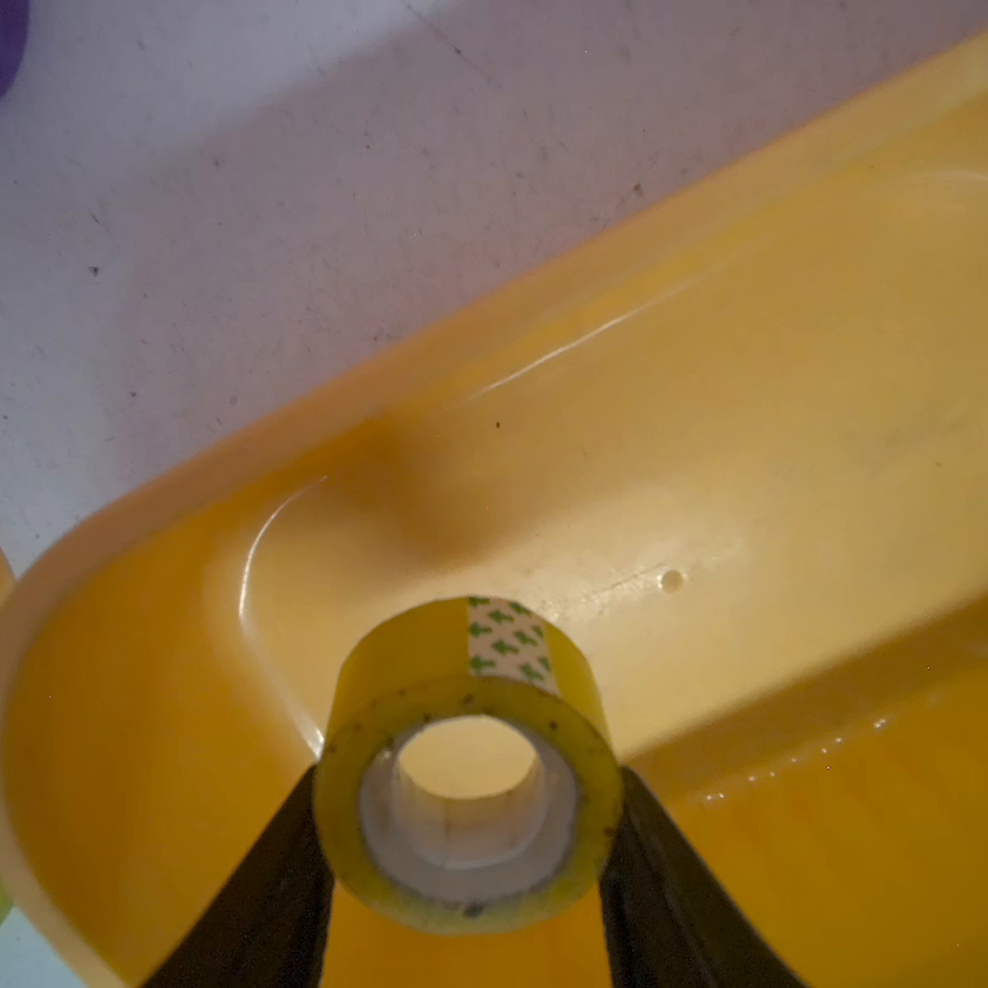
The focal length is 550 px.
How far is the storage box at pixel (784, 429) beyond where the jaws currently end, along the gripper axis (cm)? 6 cm
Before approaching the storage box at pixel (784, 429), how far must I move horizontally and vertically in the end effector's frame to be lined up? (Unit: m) Right: 0.08 m, then up: 0.04 m
